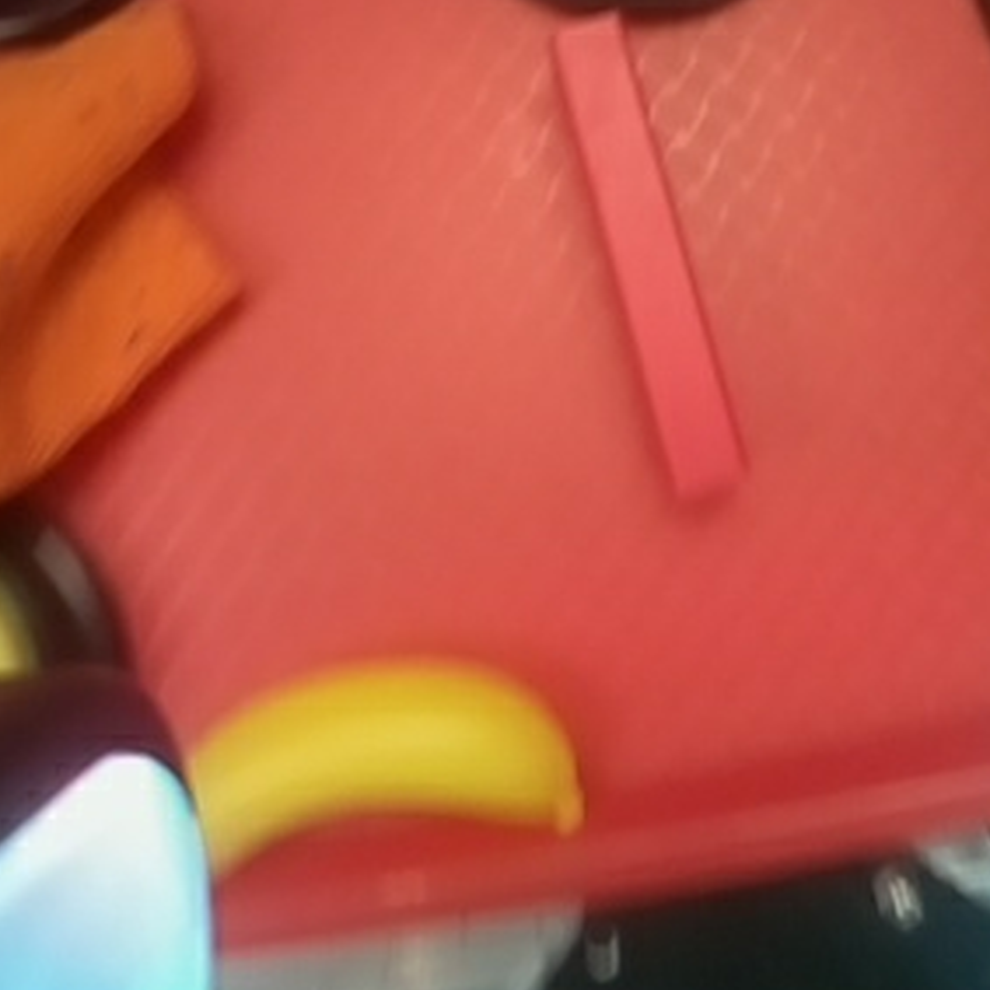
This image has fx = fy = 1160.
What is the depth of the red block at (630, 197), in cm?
24.5
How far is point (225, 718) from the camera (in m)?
0.253
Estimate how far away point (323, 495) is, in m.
0.257
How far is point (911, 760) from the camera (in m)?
0.250
